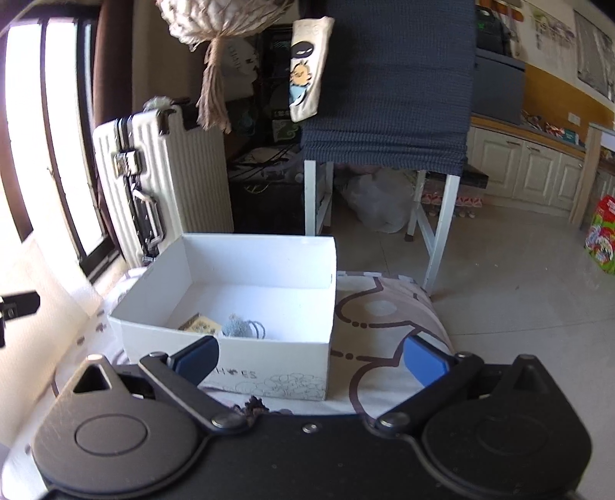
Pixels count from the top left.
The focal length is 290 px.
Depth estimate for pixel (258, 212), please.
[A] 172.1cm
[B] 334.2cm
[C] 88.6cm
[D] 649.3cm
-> [C]
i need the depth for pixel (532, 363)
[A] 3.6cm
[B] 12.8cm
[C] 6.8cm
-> [C]
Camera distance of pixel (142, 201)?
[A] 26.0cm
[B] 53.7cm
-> [B]
